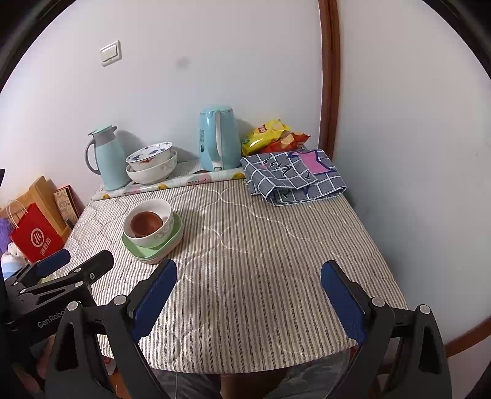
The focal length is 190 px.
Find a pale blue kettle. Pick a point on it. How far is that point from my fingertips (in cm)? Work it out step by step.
Where the fingertips would meet: at (250, 261), depth: about 12.9 cm
Pale blue kettle: at (218, 132), depth: about 51.8 cm
Forward = object depth - fingertip depth = 51.8 - 12.9 = 38.9 cm
Right of the fingertips: about -9.0 cm
Down from the fingertips: about -26.1 cm
Total distance = sqrt(forward^2 + right^2 + down^2) = sqrt(38.9^2 + (-9.0)^2 + (-26.1)^2) = 47.7 cm
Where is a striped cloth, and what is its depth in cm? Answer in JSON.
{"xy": [248, 305], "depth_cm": 29.1}
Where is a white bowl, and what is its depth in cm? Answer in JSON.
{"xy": [157, 205], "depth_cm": 39.7}
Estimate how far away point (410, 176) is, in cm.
33.4
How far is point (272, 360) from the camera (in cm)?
21.8
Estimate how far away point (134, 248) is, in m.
0.363
